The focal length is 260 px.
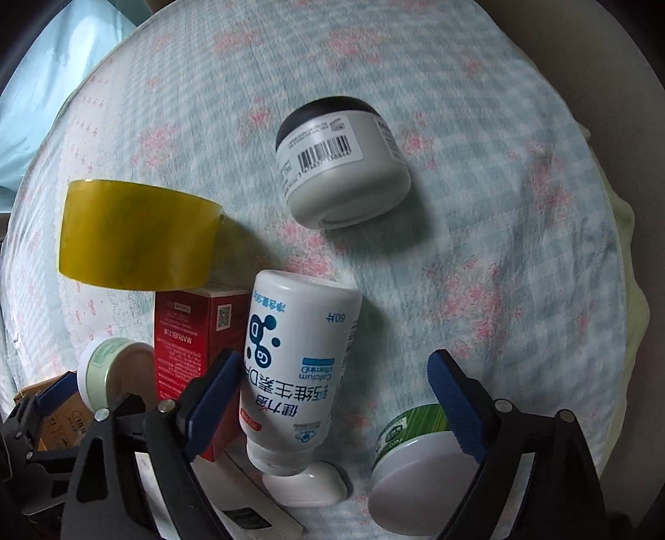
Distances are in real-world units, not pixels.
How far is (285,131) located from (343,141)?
27mm

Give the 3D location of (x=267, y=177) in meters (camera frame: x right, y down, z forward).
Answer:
(-0.039, -0.063, 0.139)

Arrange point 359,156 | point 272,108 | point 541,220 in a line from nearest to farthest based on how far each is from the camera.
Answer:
point 359,156
point 541,220
point 272,108

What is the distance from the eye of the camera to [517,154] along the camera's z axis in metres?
0.114

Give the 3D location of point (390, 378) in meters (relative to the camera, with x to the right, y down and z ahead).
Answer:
(0.033, 0.054, 0.134)

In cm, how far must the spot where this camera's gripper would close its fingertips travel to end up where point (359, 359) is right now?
1.7

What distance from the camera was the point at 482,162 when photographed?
0.119 m

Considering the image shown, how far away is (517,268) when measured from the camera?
0.393 ft

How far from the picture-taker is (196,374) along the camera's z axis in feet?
0.347

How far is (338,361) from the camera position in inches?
4.03

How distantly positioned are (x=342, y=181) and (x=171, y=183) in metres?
0.140

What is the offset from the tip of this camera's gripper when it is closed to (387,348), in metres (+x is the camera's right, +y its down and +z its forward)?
(0.029, -0.001, 0.004)

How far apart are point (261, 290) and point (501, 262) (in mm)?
127

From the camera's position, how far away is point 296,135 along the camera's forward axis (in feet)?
0.296

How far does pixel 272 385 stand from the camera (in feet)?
0.317

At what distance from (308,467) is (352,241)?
5.83 inches

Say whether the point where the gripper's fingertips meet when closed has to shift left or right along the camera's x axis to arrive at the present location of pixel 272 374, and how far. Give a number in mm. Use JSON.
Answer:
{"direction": "left", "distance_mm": 25}

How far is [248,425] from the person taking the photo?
0.102m

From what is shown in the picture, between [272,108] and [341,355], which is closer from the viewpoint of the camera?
[341,355]

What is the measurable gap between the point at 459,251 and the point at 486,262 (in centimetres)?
1.8

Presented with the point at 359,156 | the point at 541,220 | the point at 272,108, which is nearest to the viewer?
the point at 359,156

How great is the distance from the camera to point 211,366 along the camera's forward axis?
0.090 meters

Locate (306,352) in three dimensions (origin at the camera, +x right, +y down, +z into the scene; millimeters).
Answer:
(-10, 27, 95)

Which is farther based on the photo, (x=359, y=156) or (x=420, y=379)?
(x=420, y=379)

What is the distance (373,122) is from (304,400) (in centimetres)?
12.1

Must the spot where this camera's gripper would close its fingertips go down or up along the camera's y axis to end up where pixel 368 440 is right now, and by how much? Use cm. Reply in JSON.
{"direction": "down", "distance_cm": 6.3}

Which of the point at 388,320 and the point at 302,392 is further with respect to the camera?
the point at 388,320
